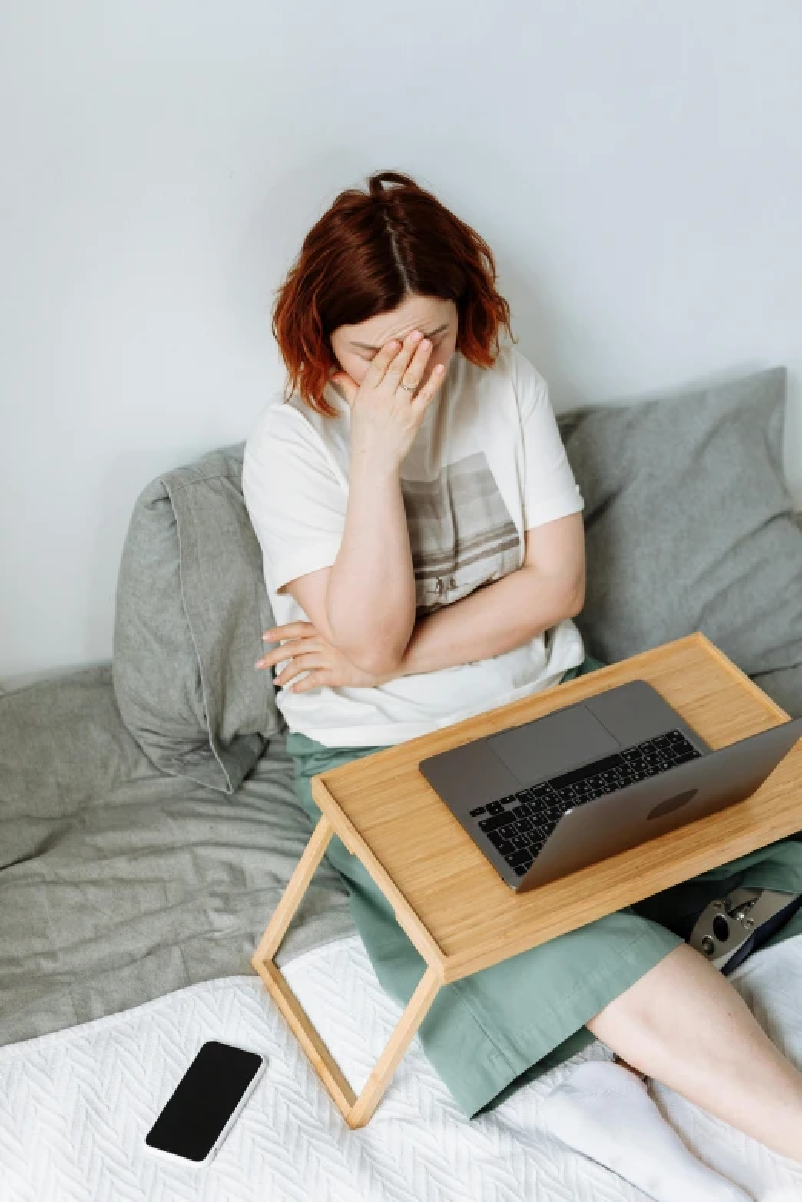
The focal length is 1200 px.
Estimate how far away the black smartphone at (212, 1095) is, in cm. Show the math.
Edge pixels: (239, 1047), (173, 1157)
Actual span across the view ≈ 14.4 cm
Apparent span = √((239 - 173)² + (1157 - 1047)²) = 128 px
Depth = focal length × actual span / apparent span = 1200 × 14.4 / 128 = 135.0 cm
